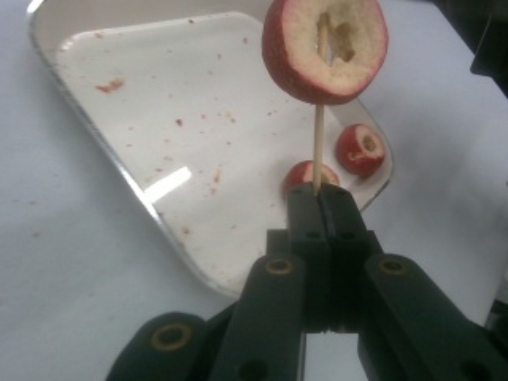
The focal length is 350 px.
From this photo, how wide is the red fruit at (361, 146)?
Approximately 3.0 cm.
